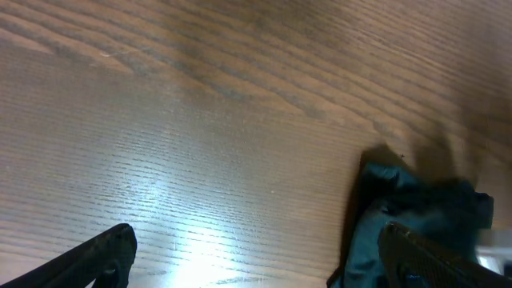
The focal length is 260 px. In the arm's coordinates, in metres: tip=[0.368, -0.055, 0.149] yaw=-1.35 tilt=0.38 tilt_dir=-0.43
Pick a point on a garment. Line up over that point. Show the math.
Garment: pixel (445, 211)
Going straight down, the gripper lands at: (216, 154)
Gap right in the picture ≈ 0.230 m
Gap up in the picture ≈ -0.061 m
Picture right, in the arm's axes = (cos(yaw), sin(yaw)) = (cos(-1.35), sin(-1.35)) = (0.219, -0.976)
Picture up, in the arm's axes = (-sin(yaw), cos(yaw)) = (0.976, 0.219)
Move = gap right × picture right + gap up × picture up = 0.230 × (0.219, -0.976) + (-0.061) × (0.976, 0.219) = (-0.009, -0.238) m
Target = tip + move = (0.368, -0.055) + (-0.009, -0.238) = (0.359, -0.293) m
Distance to move = √((-0.009)² + (-0.238)²) = 0.238 m
Lined up before the move (within 0.02 m)? 0.238 ≥ 0.02, so no
